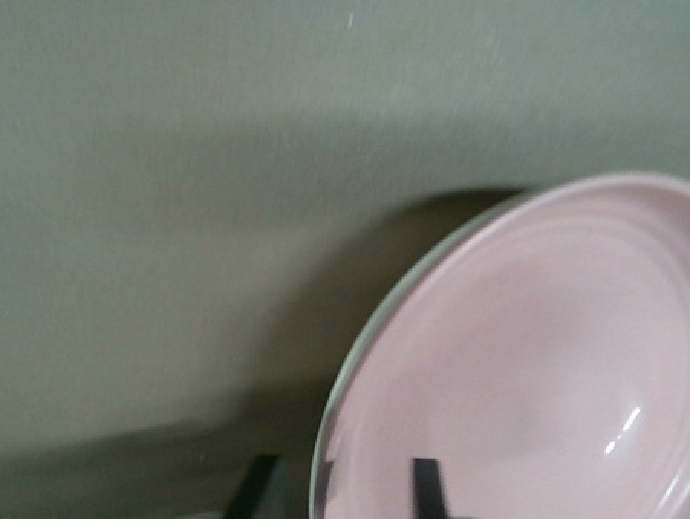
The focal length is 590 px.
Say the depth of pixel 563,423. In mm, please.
213 mm.
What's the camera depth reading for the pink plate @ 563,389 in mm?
210 mm.
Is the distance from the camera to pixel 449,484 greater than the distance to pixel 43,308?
Yes.
